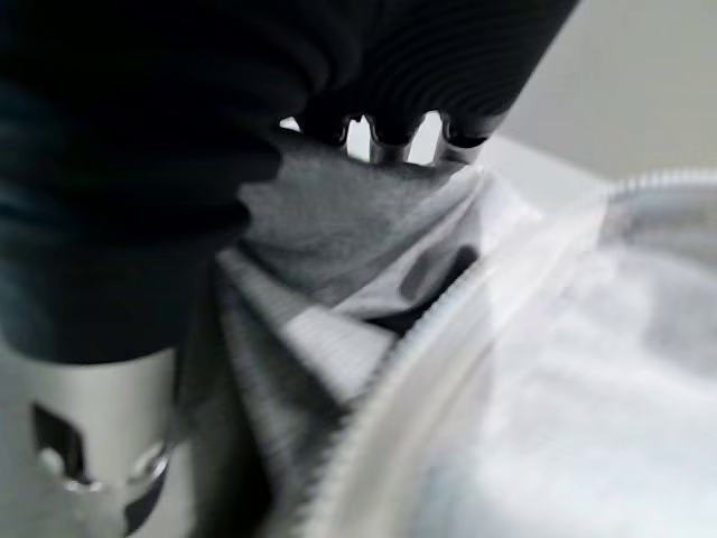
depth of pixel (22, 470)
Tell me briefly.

Around 98 mm.

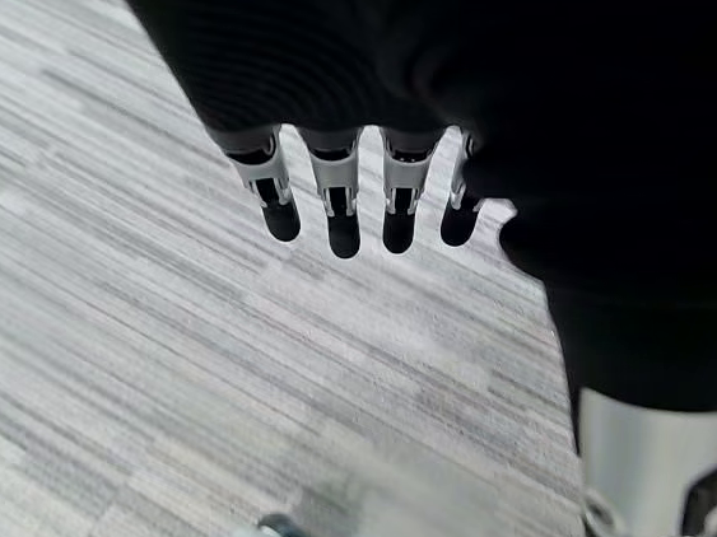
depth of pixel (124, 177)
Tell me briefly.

Around 707 mm.

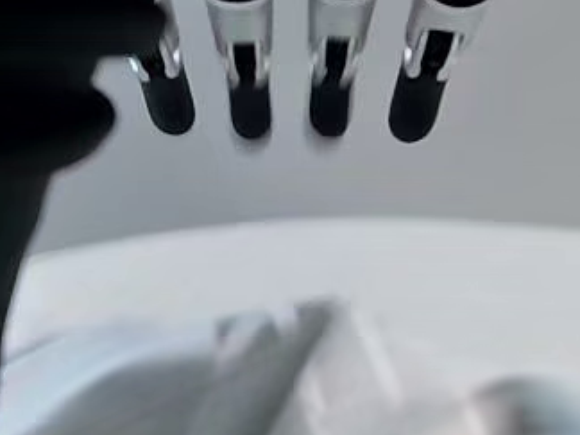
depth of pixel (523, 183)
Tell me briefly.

Around 471 mm.

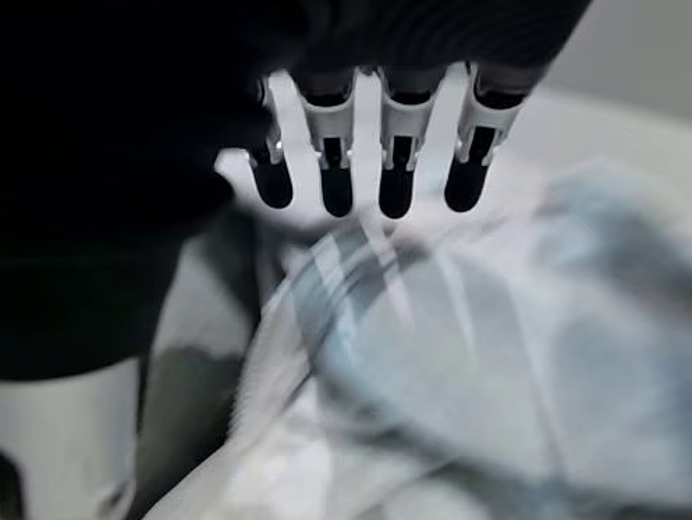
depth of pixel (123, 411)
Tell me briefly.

Around 70 mm.

